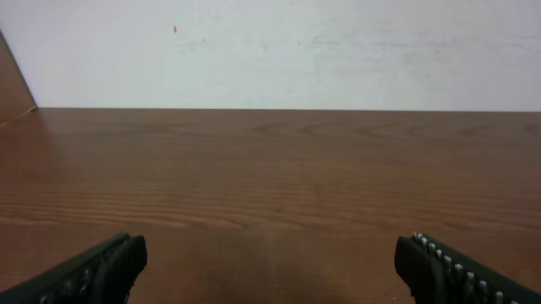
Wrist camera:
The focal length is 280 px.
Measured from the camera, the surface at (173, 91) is 0.604 m away.
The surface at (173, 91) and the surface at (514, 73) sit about 0.731 m from each other.
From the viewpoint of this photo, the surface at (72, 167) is 0.420 m away.
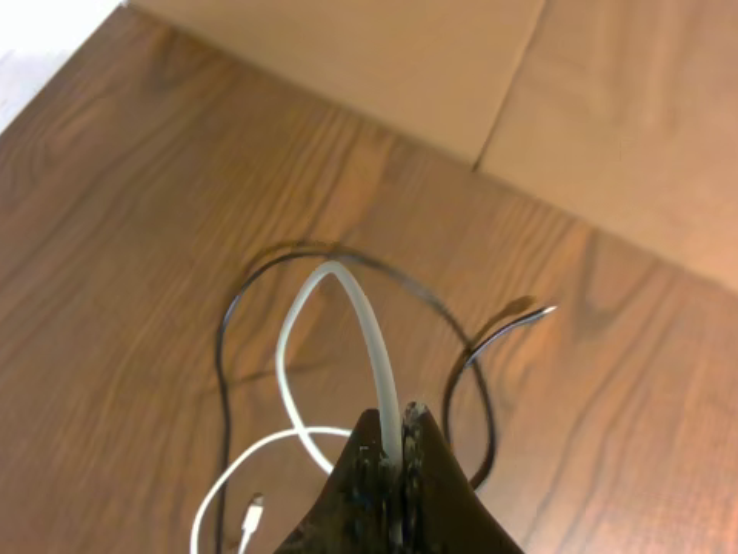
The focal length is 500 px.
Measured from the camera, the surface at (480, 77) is 0.386 m away.
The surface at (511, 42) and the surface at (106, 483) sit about 0.443 m from each other.
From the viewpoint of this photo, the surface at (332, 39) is 0.428 m away.
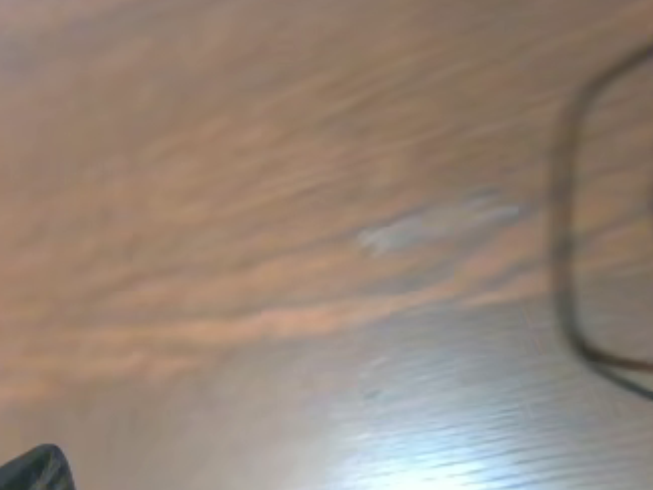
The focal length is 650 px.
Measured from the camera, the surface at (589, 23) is 0.300 m away.
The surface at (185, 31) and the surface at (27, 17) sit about 0.112 m from each other.
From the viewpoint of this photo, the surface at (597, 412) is 0.298 m away.
